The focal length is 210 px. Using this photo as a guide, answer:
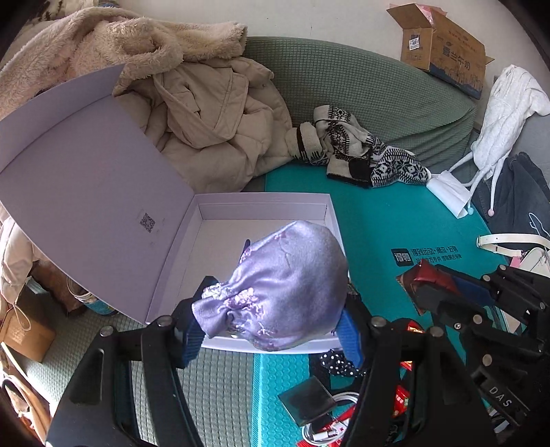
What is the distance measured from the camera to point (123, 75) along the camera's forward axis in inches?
8.98

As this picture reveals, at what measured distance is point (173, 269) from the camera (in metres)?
0.297

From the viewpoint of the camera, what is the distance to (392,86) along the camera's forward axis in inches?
18.92

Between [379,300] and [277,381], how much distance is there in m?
0.208

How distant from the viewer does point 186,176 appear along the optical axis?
38.2 centimetres

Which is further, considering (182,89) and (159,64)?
(182,89)

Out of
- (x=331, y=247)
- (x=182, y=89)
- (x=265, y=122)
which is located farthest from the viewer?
(x=265, y=122)

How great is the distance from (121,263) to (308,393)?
271 millimetres

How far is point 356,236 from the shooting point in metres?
0.407

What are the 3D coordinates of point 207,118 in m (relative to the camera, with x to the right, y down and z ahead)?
(-0.141, -0.227, 0.408)

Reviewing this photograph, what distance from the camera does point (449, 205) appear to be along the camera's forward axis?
473mm

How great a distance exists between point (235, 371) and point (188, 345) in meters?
0.225

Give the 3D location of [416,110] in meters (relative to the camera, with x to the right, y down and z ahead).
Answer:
(0.498, -0.386, 0.524)

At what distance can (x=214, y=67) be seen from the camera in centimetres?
43.2

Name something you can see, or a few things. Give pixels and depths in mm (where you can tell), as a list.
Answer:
- teal mat (371,223): 433 mm
- white cable (323,433)
- puffy beige coat (212,112): 426 mm
- pale purple box (264,213): 413 mm

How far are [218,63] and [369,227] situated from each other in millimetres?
548

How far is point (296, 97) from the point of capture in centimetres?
55.2

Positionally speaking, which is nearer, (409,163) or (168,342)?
(168,342)
